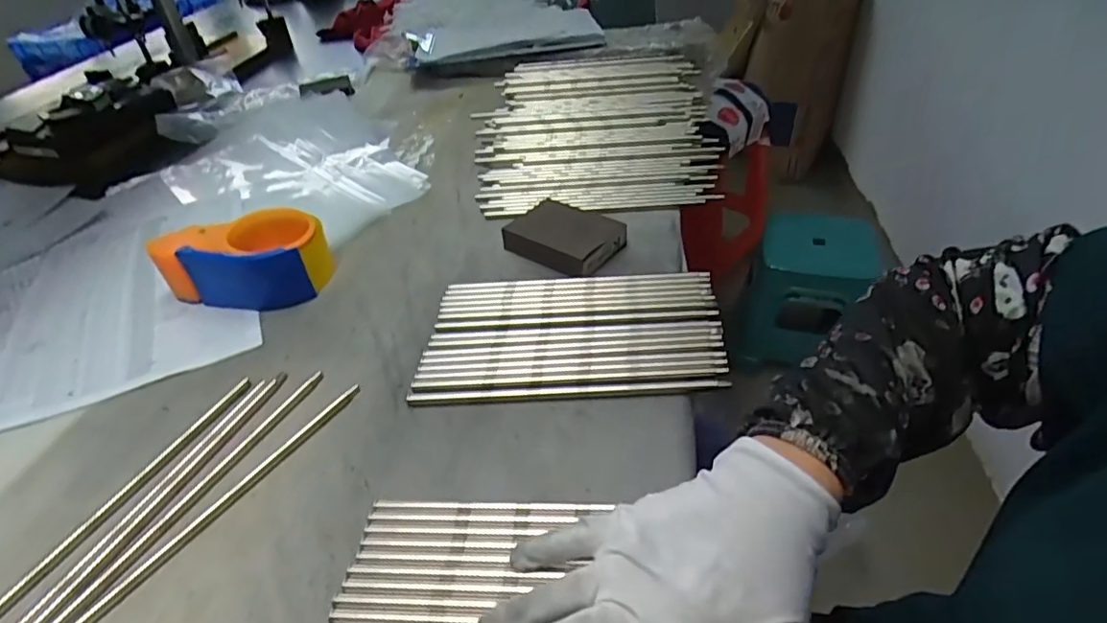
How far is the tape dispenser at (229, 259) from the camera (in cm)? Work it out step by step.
Endpoints: (167, 284), (329, 246)
Actual span ≈ 15.2 cm
Apparent span = sqrt((329 - 167)^2 + (284 - 246)^2) = 166 px
Focal length ≈ 570 px
Distance = focal length * actual span / apparent span = 570 * 15.2 / 166 = 52.2 cm
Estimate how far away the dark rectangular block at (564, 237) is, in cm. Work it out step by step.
Endpoints: (511, 220), (613, 256)
Actual span ≈ 10.1 cm
Apparent span = sqrt((613 - 511)^2 + (256 - 220)^2) = 108 px
Distance = focal length * actual span / apparent span = 570 * 10.1 / 108 = 53.3 cm
